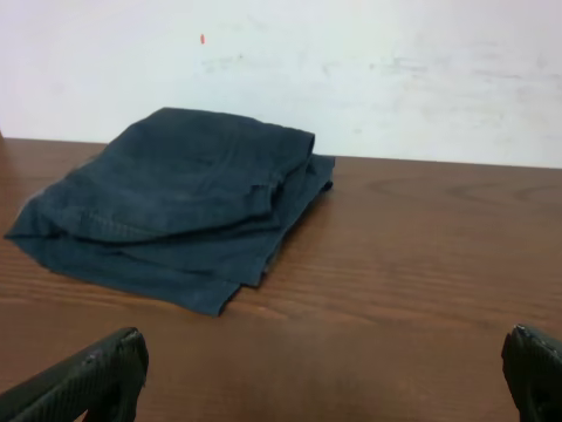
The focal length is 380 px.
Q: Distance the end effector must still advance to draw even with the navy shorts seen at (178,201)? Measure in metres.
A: 0.272 metres
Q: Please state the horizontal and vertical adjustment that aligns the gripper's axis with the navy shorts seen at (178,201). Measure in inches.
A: 5.8 inches left; 3.3 inches down
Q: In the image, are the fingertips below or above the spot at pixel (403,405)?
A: above
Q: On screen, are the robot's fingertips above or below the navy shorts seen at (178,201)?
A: below
